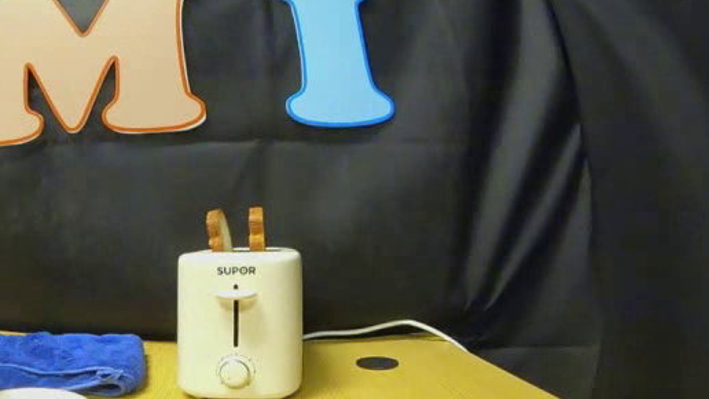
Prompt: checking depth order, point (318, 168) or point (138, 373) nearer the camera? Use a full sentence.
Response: Looking at point (318, 168) and point (138, 373), the camera sits closer to point (138, 373).

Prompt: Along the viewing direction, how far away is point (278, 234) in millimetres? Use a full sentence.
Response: The estimated depth of point (278, 234) from the camera is 621 mm.

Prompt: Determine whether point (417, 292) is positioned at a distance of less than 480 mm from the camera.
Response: no

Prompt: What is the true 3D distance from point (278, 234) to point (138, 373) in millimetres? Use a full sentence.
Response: The real-world distance between point (278, 234) and point (138, 373) is approximately 299 mm.

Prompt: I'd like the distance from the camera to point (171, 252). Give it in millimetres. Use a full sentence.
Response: From the viewpoint of this photo, point (171, 252) is 585 mm away.

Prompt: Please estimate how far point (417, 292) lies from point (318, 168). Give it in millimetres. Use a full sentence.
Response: Measured in 3D, the distance from point (417, 292) to point (318, 168) is 262 mm.

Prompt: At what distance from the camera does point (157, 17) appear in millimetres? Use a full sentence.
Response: The depth of point (157, 17) is 576 mm.

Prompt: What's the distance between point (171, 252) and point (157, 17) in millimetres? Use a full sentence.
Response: A string stretched from point (171, 252) to point (157, 17) would measure 416 mm.

